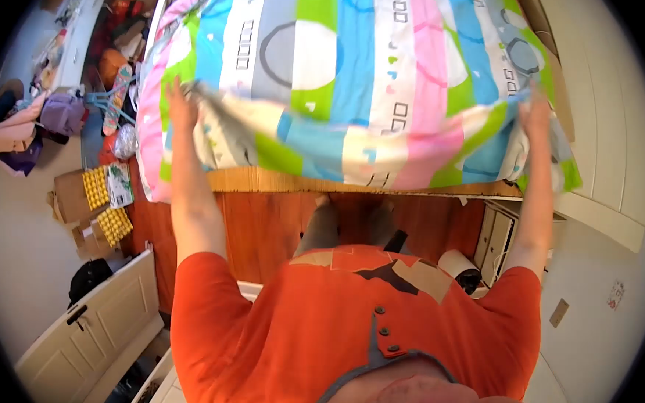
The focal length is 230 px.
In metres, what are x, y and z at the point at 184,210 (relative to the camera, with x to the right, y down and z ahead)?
(-0.200, 0.012, 0.284)

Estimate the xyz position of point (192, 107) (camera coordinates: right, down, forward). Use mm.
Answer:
(-278, -204, 399)

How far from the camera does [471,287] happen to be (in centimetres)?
104.4

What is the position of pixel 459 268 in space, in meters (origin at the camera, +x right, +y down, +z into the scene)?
(0.820, 0.394, 1.129)

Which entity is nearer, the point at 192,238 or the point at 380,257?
the point at 192,238

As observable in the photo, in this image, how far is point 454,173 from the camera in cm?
69.3

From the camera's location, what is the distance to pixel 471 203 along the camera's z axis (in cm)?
117.6

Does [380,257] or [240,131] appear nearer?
[380,257]

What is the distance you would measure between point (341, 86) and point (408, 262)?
2.040 feet

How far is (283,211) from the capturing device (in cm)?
128.0

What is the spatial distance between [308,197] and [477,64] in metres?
1.06

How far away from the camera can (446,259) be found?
120.1 cm

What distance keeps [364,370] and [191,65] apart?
3.533ft

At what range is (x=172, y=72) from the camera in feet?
2.20

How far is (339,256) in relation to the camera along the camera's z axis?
0.33 metres

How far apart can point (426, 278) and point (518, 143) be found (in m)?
0.64

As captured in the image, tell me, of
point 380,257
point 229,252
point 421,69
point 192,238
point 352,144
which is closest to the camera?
point 192,238

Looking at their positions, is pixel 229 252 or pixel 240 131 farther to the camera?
pixel 229 252

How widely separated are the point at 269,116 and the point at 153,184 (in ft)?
2.29

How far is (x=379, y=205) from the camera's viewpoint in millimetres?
1222

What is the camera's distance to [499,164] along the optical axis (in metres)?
0.65

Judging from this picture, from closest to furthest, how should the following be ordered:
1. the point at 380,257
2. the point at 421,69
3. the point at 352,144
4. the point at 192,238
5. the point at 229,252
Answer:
1. the point at 192,238
2. the point at 380,257
3. the point at 352,144
4. the point at 421,69
5. the point at 229,252

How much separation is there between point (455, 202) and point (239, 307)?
1298 millimetres
